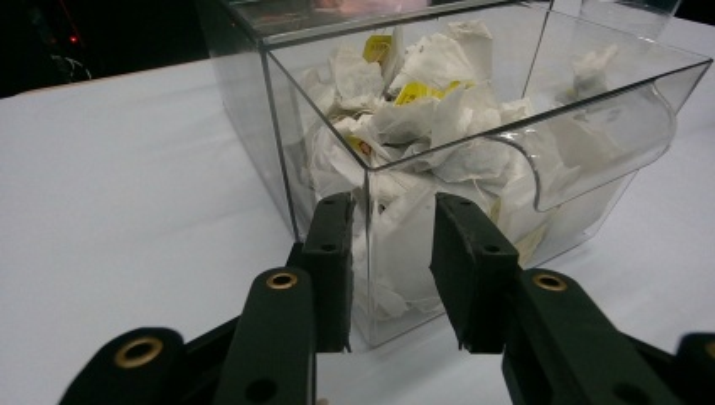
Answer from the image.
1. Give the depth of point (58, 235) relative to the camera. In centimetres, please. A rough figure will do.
It's about 22 centimetres away.
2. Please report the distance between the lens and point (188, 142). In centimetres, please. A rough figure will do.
29 centimetres.
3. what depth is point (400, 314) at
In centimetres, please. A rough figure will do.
I'd estimate 15 centimetres.
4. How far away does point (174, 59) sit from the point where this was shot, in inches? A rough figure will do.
The camera is 63 inches from point (174, 59).
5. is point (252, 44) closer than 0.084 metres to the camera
nope
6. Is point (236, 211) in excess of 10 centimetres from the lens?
yep
